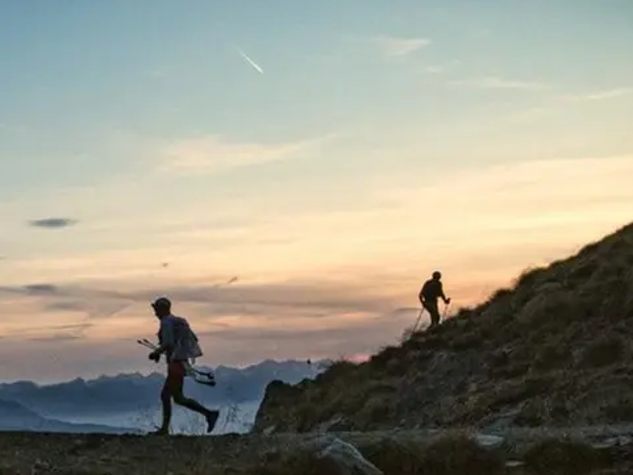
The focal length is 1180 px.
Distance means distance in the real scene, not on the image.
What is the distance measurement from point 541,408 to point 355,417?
9.47 m

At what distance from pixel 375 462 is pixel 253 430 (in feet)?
80.0

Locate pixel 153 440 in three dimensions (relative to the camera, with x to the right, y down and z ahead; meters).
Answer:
(-2.71, 3.36, 19.58)

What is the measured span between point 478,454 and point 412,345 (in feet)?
75.4

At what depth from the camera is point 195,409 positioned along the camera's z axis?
21093 mm

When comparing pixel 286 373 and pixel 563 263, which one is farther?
pixel 563 263

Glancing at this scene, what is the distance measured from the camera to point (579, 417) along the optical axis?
26.5 m

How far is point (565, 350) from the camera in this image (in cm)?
3338

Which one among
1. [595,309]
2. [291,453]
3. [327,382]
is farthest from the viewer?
[327,382]

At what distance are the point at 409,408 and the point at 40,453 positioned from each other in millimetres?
18235

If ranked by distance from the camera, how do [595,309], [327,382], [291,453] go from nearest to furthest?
[291,453], [595,309], [327,382]

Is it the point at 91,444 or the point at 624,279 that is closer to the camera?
the point at 91,444

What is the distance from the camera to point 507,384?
32070 mm

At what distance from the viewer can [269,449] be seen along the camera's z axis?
18.8 m

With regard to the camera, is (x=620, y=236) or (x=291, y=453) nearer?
(x=291, y=453)

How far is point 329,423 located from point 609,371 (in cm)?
1078

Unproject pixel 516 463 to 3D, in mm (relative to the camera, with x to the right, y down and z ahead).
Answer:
(3249, 3679, 19328)

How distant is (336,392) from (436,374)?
18.4ft

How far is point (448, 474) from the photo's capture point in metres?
19.0

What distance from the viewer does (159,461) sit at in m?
18.1

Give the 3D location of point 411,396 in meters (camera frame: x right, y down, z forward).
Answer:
(2.88, 4.85, 36.12)

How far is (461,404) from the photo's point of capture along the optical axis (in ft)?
106

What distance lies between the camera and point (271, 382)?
157 feet
